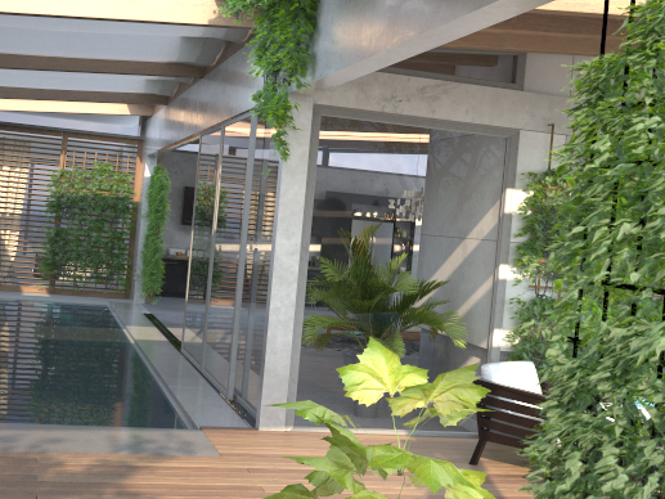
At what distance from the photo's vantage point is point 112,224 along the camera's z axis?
72.2ft

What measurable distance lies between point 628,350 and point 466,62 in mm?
6251

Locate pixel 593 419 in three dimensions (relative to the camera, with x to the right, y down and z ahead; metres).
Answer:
(0.88, 0.58, 3.82)

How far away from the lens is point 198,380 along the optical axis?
11969 mm

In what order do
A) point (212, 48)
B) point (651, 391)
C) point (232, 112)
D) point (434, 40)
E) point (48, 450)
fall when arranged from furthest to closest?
point (212, 48), point (232, 112), point (48, 450), point (434, 40), point (651, 391)

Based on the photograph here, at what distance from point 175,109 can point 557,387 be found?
1362 centimetres

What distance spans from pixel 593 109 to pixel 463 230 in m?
5.62

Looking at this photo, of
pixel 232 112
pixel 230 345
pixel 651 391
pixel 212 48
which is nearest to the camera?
pixel 651 391

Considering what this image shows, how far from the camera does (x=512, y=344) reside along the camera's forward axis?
974 centimetres

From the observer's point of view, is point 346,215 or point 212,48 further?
point 212,48

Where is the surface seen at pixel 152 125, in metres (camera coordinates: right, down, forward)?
(-3.21, -2.22, 20.62)

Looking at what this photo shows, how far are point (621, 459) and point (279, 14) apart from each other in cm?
547

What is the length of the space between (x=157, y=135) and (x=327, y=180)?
10704mm

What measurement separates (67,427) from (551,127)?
4.65 metres

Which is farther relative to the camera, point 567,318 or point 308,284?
point 308,284

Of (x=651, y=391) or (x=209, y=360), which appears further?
(x=209, y=360)

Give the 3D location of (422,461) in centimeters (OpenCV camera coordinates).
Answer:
(12, 29, 157)

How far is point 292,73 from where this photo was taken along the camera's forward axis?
8543 mm

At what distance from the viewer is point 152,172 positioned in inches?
822

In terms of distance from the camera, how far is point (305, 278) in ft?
30.4

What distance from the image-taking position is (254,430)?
30.1 ft

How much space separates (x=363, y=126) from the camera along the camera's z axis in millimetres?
9364

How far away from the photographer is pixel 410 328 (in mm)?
9532
